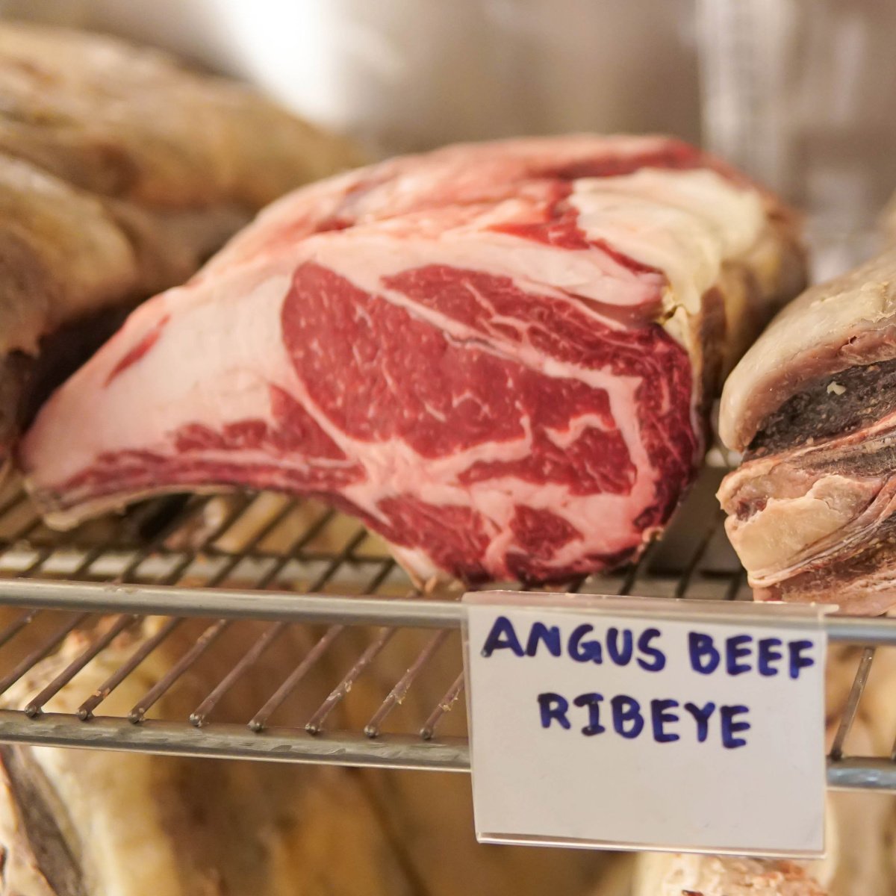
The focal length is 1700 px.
Between the white label card seen at (646, 723) and the raw ribeye steak seen at (446, 357), what's closest to the camera?
=> That would be the white label card.
Say which is physically larger, the white label card seen at (646, 723) or the raw ribeye steak seen at (446, 357).
=> Probably the raw ribeye steak.
Not the pixel distance, the real one: how far is the white label card seen at (646, 723) from the raw ribeye steak seen at (446, 357)?
=> Looks like 13.3 cm.
